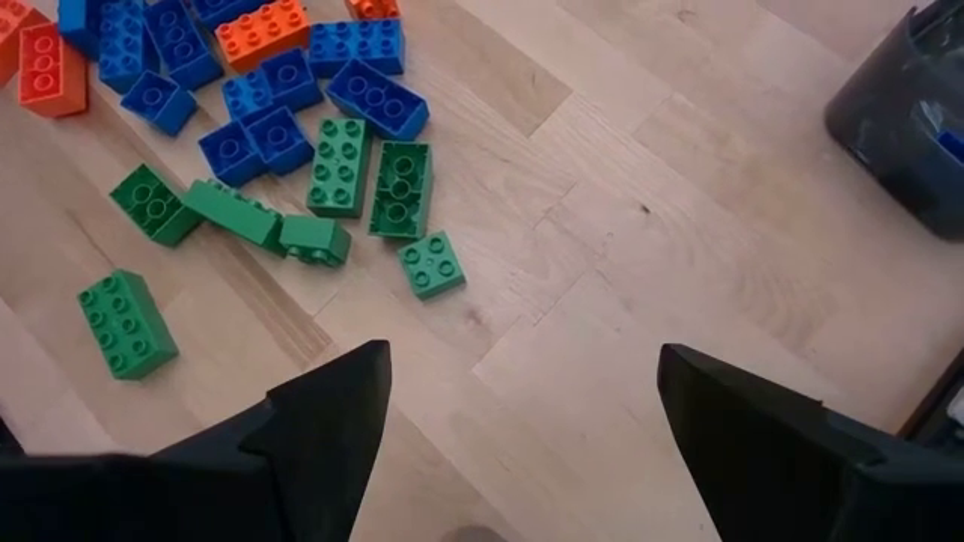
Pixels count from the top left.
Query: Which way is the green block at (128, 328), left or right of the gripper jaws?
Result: My answer: left.
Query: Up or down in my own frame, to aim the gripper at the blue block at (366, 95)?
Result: In the gripper frame, pointing straight at the blue block at (366, 95) requires the gripper to move up.
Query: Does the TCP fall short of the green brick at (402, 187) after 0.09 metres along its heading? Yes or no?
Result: yes
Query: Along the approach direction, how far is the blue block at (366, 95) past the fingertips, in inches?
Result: 9.9 inches along the approach axis.
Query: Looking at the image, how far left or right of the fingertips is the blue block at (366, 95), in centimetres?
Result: 9.1 centimetres to the left or so.
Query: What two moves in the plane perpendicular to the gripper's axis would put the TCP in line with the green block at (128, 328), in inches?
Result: Go 9.2 inches to the left and 3.2 inches down.
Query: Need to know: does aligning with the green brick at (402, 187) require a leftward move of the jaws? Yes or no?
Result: yes
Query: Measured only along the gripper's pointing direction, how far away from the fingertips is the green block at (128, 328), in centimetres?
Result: I'd say 17.2 centimetres.
